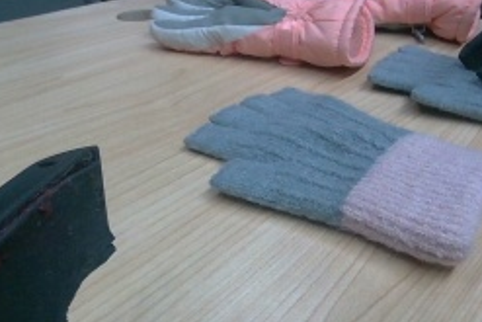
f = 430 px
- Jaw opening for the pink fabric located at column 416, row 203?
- 0.051 meters or so.
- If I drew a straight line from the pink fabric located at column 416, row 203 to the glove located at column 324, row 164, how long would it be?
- They're about 0.052 meters apart.
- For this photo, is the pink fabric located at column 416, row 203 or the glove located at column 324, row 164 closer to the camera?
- That would be the pink fabric.
